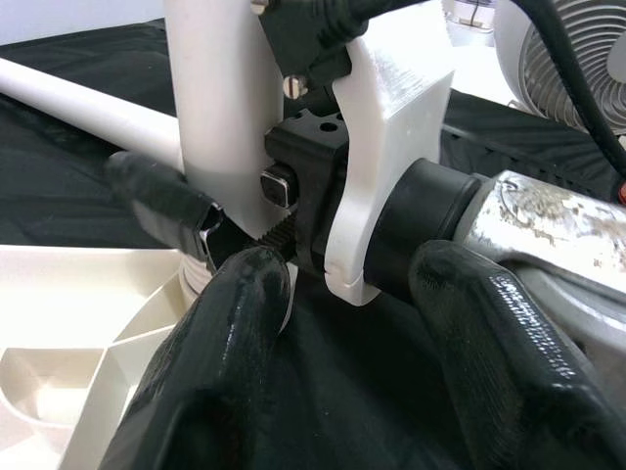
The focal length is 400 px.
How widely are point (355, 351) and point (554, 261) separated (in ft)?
0.40

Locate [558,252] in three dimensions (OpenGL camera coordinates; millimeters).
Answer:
(58, -5, -95)

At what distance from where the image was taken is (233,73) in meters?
0.12

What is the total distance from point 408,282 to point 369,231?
0.02 m

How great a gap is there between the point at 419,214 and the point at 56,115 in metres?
0.32

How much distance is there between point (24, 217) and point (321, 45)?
24.3 centimetres

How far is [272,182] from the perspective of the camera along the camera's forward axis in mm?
130

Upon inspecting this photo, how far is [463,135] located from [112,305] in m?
0.36

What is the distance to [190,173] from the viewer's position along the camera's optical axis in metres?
0.15

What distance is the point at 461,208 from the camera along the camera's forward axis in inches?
4.37

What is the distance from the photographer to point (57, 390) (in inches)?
6.68

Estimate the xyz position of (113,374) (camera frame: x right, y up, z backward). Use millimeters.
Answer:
(-83, -58, -163)

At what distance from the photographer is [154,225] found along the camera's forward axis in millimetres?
139

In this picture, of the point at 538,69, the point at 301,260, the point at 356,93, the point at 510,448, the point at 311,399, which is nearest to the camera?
the point at 510,448

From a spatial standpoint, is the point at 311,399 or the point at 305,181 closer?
the point at 305,181

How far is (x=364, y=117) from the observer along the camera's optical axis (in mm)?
99

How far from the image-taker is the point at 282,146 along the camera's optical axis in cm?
12.6

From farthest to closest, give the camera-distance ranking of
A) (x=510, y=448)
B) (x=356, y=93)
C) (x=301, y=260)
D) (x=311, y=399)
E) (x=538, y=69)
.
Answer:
(x=538, y=69) > (x=311, y=399) > (x=301, y=260) > (x=356, y=93) > (x=510, y=448)

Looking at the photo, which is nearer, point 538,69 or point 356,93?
point 356,93

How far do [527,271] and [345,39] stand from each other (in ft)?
0.23

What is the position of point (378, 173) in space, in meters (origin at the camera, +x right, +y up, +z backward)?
(0.017, 0.016, -0.107)

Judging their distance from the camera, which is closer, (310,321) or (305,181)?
(305,181)

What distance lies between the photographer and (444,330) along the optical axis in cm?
8.1
